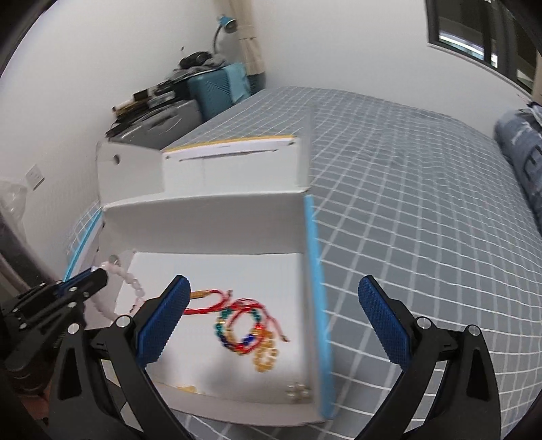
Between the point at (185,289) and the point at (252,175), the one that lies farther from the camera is the point at (252,175).
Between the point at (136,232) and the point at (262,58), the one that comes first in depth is the point at (136,232).
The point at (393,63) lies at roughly 27.5 inches from the camera.
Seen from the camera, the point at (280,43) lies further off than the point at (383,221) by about 21.1 inches.
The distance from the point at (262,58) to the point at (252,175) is 41.1 inches.
